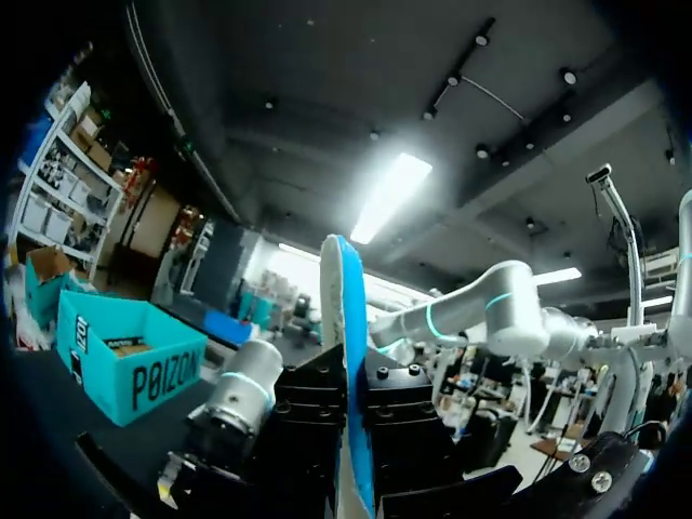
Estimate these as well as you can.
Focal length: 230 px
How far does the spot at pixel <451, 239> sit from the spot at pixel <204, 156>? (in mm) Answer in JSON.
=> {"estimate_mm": 4979}
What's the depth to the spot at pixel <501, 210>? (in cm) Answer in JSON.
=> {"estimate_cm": 320.5}
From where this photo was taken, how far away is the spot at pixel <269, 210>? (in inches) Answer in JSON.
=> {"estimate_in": 240.3}
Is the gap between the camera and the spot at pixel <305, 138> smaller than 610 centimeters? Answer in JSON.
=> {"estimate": true}
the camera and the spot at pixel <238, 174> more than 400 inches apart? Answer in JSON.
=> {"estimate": false}
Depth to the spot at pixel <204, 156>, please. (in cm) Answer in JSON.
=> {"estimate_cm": 291.5}
